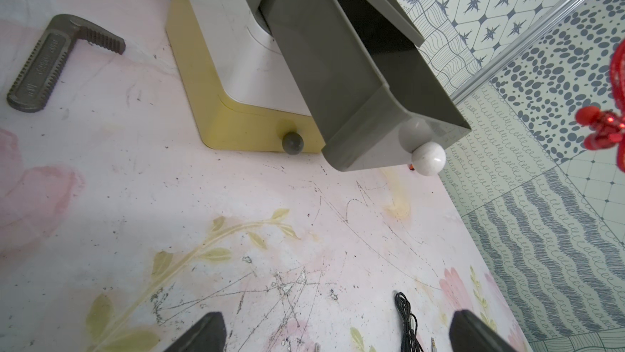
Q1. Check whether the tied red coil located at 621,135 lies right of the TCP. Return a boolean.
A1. true

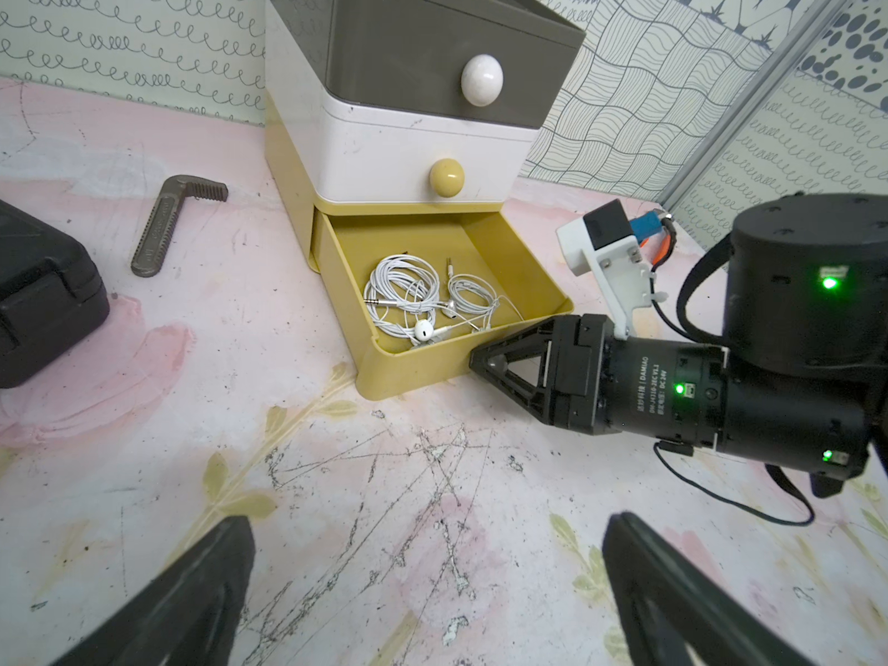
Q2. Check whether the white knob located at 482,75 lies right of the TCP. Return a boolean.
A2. true

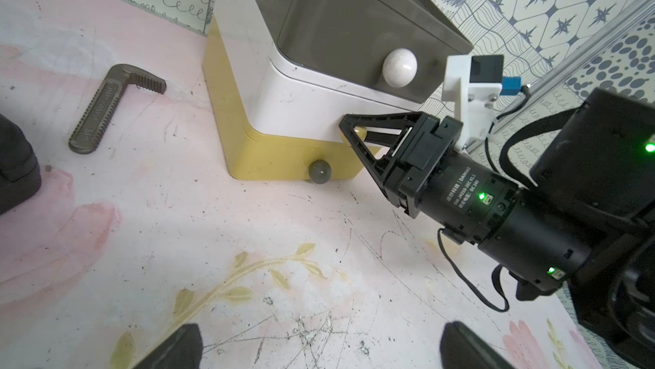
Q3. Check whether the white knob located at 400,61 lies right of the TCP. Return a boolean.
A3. true

